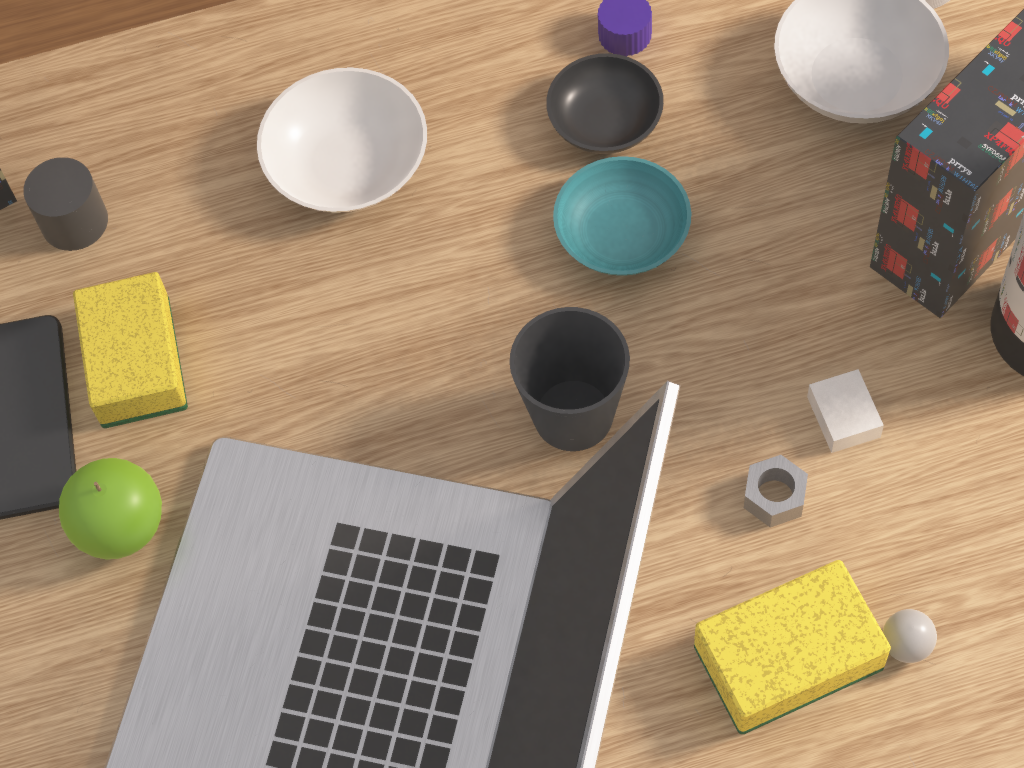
pixel x=87, y=323 camera distance - 1.39m
the sponge at x=129, y=350 range from camera - 1.38m
the nut at x=781, y=474 z-depth - 1.34m
the block at x=845, y=411 ↔ the sponge at x=129, y=350 distance - 0.49m
depth reading for the block at x=845, y=411 - 1.35m
the bowl at x=622, y=215 camera distance - 1.44m
farther of pixel x=552, y=94 and pixel x=998, y=160 - pixel x=552, y=94
